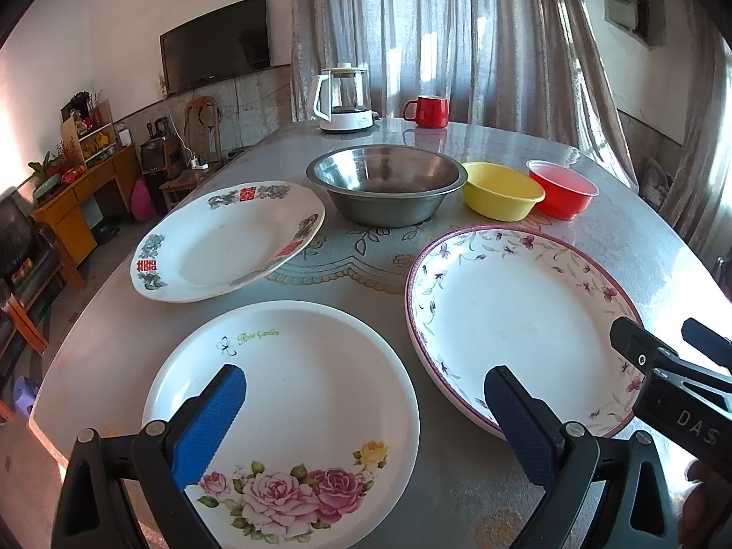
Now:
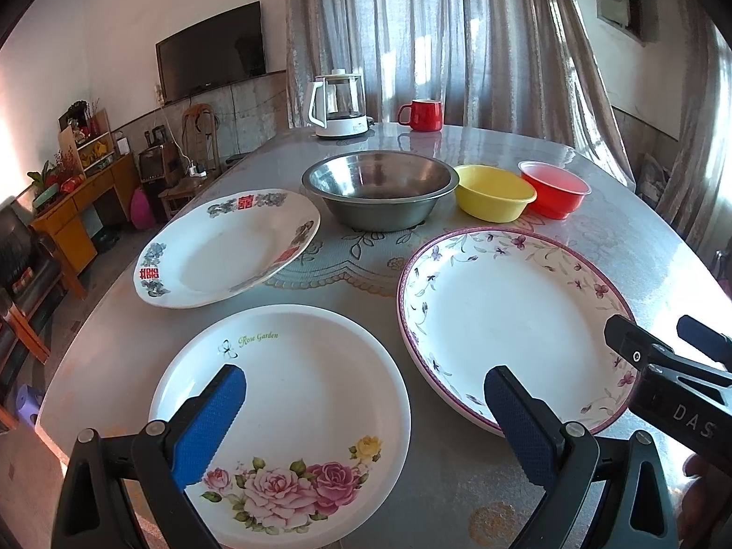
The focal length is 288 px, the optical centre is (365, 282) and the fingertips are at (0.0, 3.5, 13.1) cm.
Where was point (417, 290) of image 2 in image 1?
[424, 288]
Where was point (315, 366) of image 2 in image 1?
[318, 366]
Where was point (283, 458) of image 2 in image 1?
[283, 463]
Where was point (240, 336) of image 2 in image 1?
[239, 333]
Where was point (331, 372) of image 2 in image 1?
[335, 372]
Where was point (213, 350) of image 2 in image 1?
[211, 346]
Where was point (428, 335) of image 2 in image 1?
[436, 336]
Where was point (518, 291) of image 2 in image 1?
[527, 292]
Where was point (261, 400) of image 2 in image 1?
[262, 401]
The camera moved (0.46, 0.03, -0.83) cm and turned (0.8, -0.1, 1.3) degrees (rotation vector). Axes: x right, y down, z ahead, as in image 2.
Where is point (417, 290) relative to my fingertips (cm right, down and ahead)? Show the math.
Match in image 1: (424, 288)
Lens distortion: small
Corrected for the turn = (424, 288) rotated by (-0.8, 0.1, -1.3) degrees = (425, 291)
Parallax in x = 425 − 417 = 8 px, too small to triangulate
Depth ≈ 21.2 cm
Right of the camera = (x − centre x) × depth ÷ focal length = (417 − 365) × 21.2 ÷ 288 = 3.8 cm
Down from the camera = (y − centre y) × depth ÷ focal length = (290 − 282) × 21.2 ÷ 288 = 0.6 cm
From the fingertips = (right, down, depth) − fingertips = (3.8, 0.6, 21.2) − (0.0, 3.5, 13.1) = (3.8, -2.9, 8.1) cm
Between the fingers? no
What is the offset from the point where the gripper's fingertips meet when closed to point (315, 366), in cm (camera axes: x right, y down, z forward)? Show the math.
Match in image 1: (318, 366)
Lens distortion: small
Corrected for the turn = (318, 366) rotated by (-0.8, 0.1, -1.3) degrees = (320, 371)
Parallax in x = 320 − 315 = 5 px, too small to triangulate
Depth ≈ 17.1 cm
Right of the camera ≈ -3.1 cm
Down from the camera ≈ 5.2 cm
From the fingertips = (right, down, depth) − fingertips = (-3.1, 5.2, 17.1) − (0.0, 3.5, 13.1) = (-3.1, 1.7, 4.0) cm
Between the fingers? no
